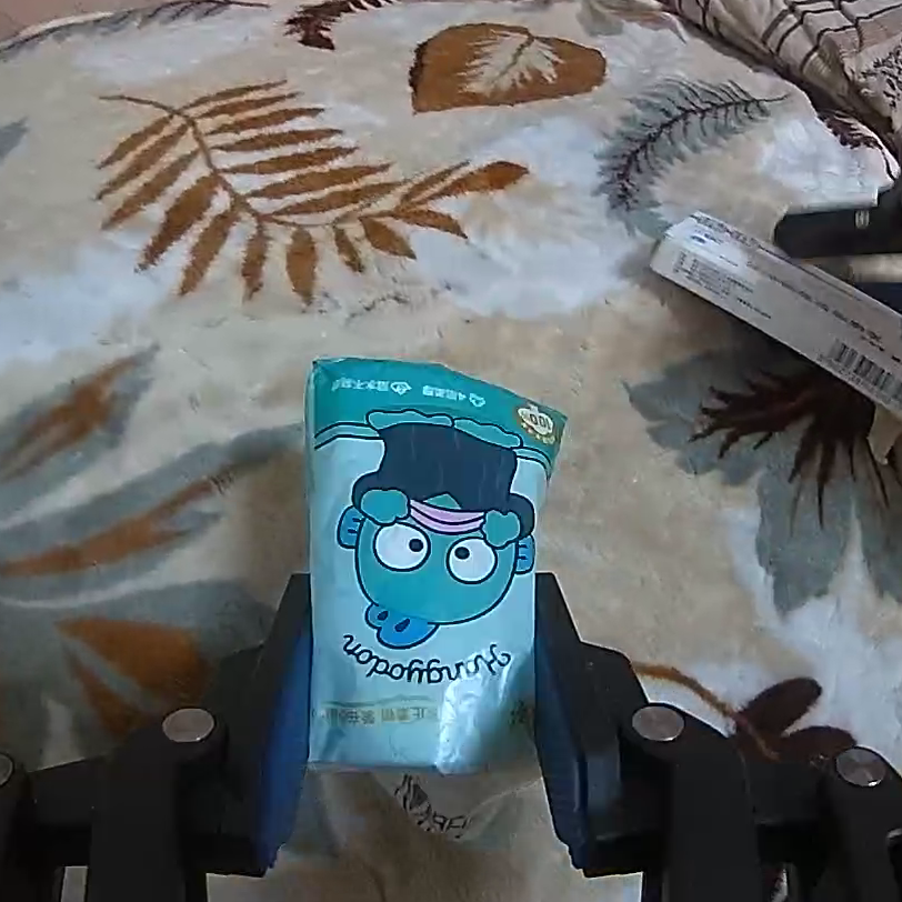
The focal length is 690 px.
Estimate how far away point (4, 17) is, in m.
0.33
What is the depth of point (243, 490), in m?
0.16
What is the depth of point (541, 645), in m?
0.10
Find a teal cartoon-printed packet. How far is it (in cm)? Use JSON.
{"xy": [430, 467], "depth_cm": 11.3}
